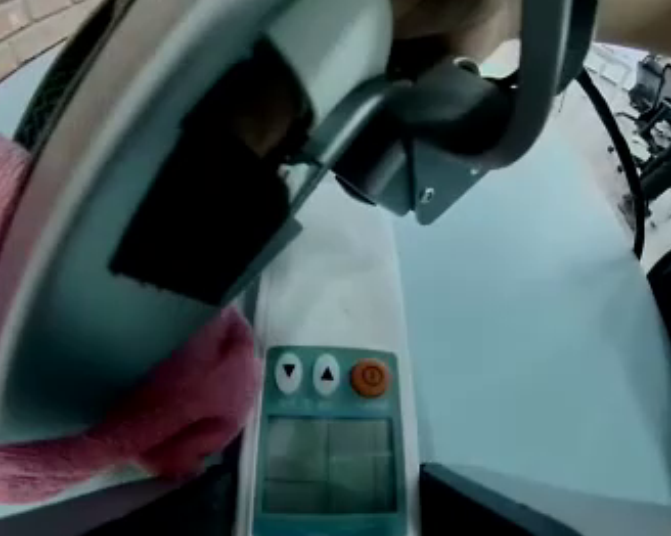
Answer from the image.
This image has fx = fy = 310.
Q1. Which is further off, the spot at pixel (549,189) or the white remote control at (324,416)?
A1. The spot at pixel (549,189)

Q2. depth from camera for the spot at pixel (604,215)
Answer in centimeters.
A2. 21.3 cm

Q3. Does the spot at pixel (577,226) appear closer to the camera than the spot at pixel (575,522) in this picture?
A3. No

Q4. Would the spot at pixel (494,330) be farther from the viewpoint than the spot at pixel (547,199)?
A4. No

Q5. Depth to the spot at pixel (516,181), please. Answer in centimeters.
A5. 21.2 cm

Q6. The spot at pixel (494,330) and the white remote control at (324,416): distance? Answer in centimeters.
A6. 10.0 cm

